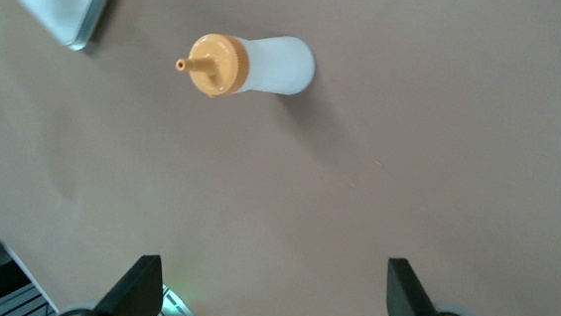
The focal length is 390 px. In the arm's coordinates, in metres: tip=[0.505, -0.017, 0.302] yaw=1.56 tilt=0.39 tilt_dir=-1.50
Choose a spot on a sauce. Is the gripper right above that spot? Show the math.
Sauce: pixel (248, 66)
Where the gripper would land: (391, 141)
Offset right in the picture ≈ -0.105 m
Offset up in the picture ≈ 0.086 m
Picture right, in the arm's axes = (cos(yaw), sin(yaw)) = (cos(1.56), sin(1.56)) = (0.011, 1.000)
Picture up, in the arm's axes = (-sin(yaw), cos(yaw)) = (-1.000, 0.011)
Move = offset right * picture right + offset up * picture up = -0.105 * (0.011, 1.000) + 0.086 * (-1.000, 0.011) = (-0.087, -0.104) m
Goal = tip + move = (0.505, -0.017) + (-0.087, -0.104) = (0.418, -0.121) m
Length of the move = sqrt((-0.087)^2 + (-0.104)^2) = 0.136 m
Lined up (within 0.02 m)? 0.136 >= 0.02, so no
